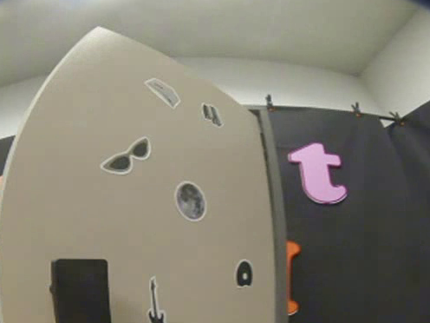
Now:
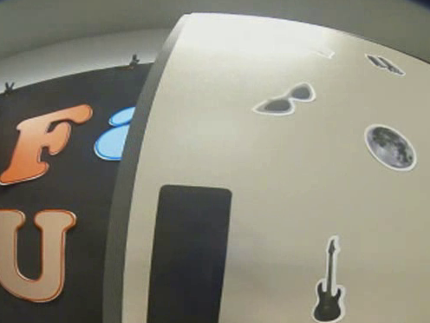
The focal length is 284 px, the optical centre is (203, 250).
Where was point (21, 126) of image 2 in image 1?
[1, 185]
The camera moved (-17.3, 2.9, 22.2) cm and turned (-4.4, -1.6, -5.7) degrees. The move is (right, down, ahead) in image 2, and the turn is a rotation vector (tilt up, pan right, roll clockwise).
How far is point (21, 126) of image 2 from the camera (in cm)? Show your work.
Match in image 1: (1, 185)
Lens distortion: too large to triangulate
Estimated depth ~ 84.2 cm
